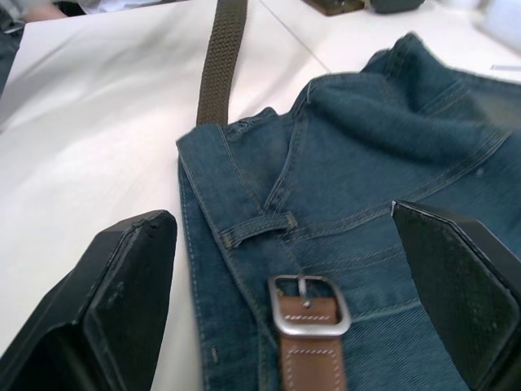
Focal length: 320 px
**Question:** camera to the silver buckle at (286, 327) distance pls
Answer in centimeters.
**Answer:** 16.2

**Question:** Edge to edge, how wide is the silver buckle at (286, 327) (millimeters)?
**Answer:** 41

